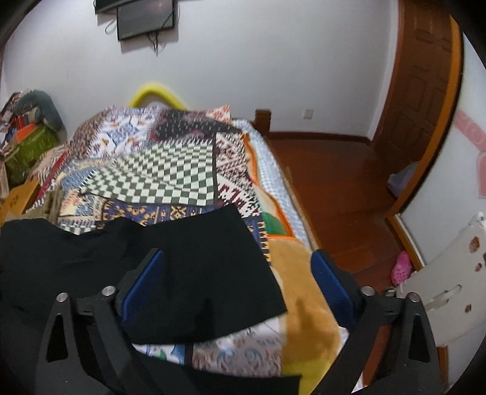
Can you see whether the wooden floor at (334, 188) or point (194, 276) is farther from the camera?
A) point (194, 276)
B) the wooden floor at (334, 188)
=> B) the wooden floor at (334, 188)
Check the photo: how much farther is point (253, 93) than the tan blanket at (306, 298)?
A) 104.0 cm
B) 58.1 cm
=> A) 104.0 cm
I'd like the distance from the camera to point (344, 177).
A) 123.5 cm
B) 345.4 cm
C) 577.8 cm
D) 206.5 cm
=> A) 123.5 cm
